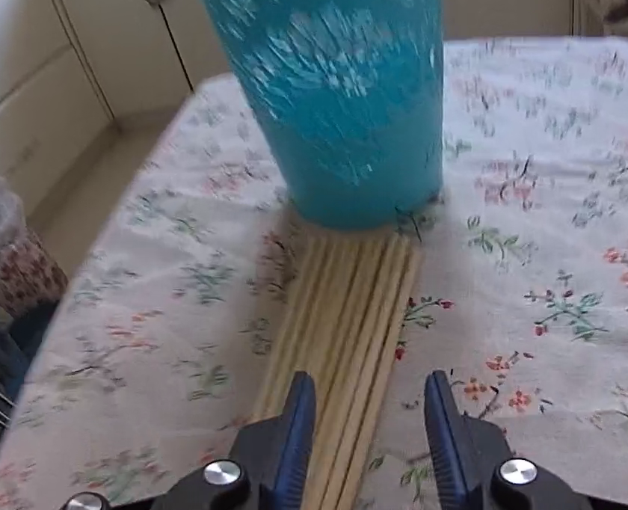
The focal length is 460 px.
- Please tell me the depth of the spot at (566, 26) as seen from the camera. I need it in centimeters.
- 90.5 centimeters from the camera.
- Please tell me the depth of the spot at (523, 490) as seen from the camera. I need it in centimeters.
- 6.7 centimeters from the camera.
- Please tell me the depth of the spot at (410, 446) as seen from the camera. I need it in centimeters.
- 17.1 centimeters from the camera.
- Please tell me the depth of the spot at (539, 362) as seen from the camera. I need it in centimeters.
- 17.9 centimeters from the camera.
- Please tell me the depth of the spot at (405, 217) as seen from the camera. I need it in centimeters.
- 26.7 centimeters from the camera.
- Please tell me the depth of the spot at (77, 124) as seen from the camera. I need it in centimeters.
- 134.6 centimeters from the camera.
